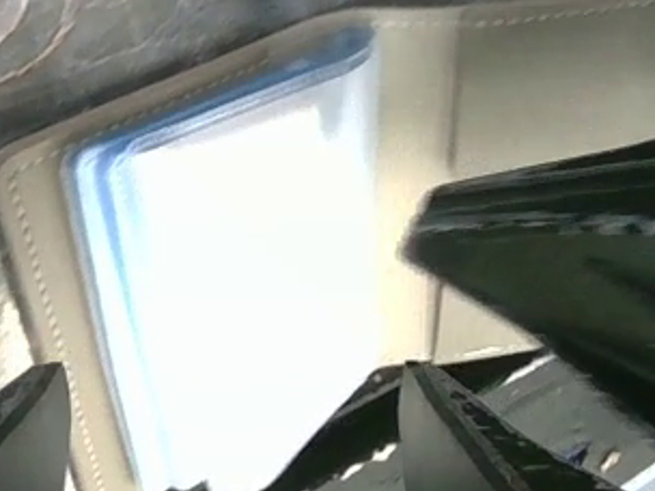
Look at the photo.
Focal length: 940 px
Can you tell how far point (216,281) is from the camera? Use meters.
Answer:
That's 0.195 m.
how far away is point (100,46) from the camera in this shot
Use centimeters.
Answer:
That's 16.0 cm.
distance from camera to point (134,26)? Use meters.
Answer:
Estimated at 0.162 m.
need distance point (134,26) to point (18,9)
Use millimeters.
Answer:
They're about 22 mm apart.
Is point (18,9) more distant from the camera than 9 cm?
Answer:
Yes.
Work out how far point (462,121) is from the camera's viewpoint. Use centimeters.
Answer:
Roughly 20.7 cm.
